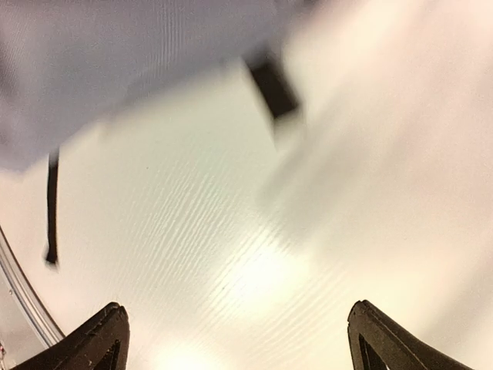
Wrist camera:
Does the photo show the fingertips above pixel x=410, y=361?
Yes.
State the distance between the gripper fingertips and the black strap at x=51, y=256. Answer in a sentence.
The black strap at x=51, y=256 is 35.1 cm away.
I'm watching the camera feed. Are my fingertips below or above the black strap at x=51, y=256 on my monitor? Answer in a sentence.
The fingertips appear below the black strap at x=51, y=256 in the picture.
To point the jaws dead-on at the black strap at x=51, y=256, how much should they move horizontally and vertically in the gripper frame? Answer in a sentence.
Shift 27.4 cm left and 14.0 cm down.
